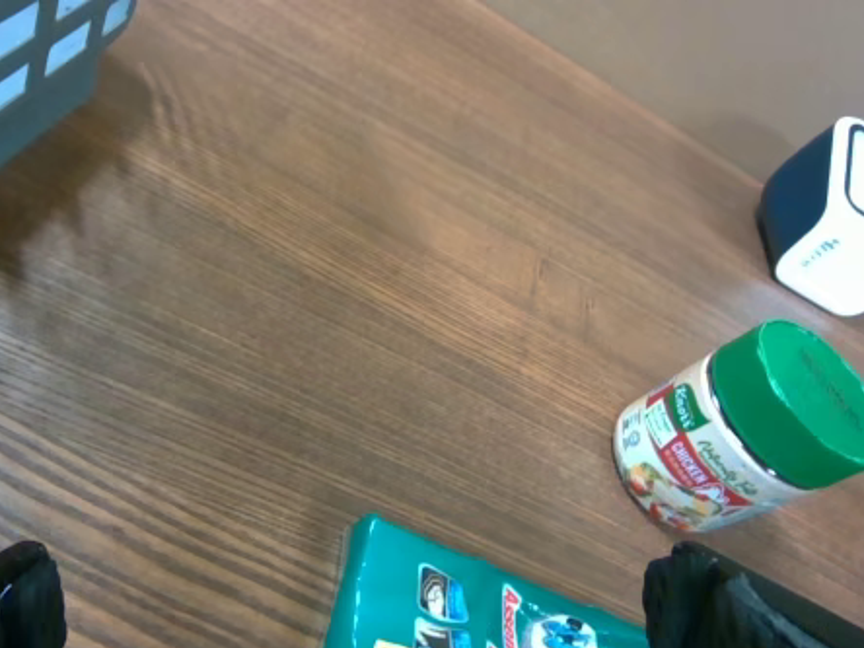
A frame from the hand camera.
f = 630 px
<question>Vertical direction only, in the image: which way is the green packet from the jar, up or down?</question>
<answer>down</answer>
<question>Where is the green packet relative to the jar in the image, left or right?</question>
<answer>left</answer>
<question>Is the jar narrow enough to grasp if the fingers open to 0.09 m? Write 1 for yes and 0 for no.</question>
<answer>1</answer>
